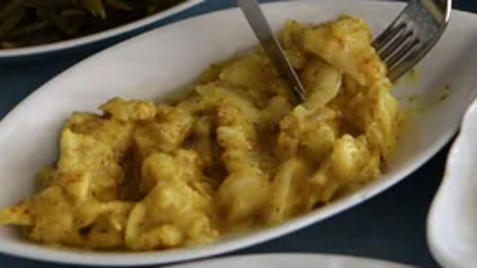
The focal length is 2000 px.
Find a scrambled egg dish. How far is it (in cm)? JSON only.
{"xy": [222, 149], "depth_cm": 72.8}
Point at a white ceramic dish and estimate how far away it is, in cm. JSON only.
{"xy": [175, 72], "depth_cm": 78.6}
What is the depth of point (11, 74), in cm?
81.6
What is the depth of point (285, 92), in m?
0.758
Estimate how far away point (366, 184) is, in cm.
71.5
